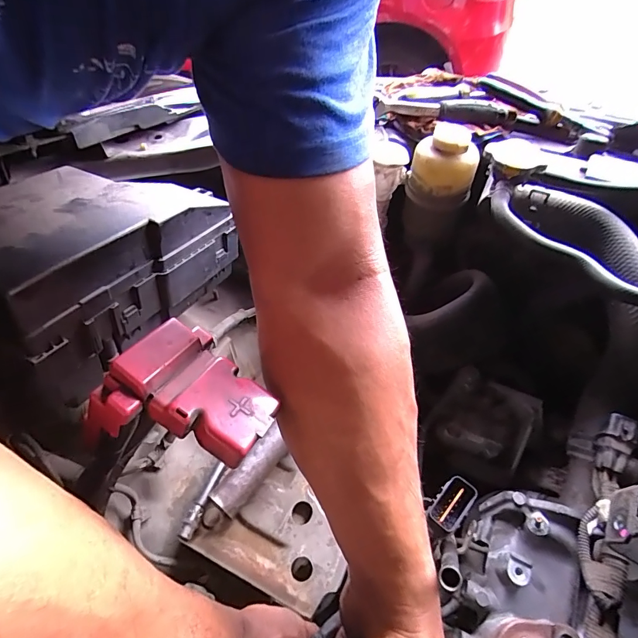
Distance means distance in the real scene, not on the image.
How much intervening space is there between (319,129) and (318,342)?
0.403ft

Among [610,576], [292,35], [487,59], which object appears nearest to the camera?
[292,35]

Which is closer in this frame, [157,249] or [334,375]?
[334,375]

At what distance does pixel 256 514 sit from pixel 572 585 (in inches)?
10.74

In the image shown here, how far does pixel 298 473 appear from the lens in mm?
425

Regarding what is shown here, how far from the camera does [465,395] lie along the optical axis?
476 millimetres

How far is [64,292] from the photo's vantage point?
26.6 centimetres

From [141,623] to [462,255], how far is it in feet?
1.808

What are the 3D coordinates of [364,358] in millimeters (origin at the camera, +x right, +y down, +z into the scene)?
(28, 25, 252)

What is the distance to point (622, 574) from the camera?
0.279 meters

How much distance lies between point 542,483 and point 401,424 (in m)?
0.278

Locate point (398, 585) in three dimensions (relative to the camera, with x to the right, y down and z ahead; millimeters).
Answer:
(52, 172, 261)

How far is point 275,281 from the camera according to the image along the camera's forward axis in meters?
0.261

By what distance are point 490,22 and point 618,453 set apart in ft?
7.722

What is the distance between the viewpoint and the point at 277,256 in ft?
0.827

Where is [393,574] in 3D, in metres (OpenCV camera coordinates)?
(0.048, 0.165, 0.261)

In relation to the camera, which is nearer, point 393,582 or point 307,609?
point 393,582

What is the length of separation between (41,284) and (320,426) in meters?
0.196

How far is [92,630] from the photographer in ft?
0.630

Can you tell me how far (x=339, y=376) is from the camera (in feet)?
0.824

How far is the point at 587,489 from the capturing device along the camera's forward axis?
38.6 cm

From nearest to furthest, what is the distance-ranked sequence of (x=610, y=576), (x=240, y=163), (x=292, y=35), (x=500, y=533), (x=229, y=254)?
(x=292, y=35) < (x=240, y=163) < (x=610, y=576) < (x=500, y=533) < (x=229, y=254)
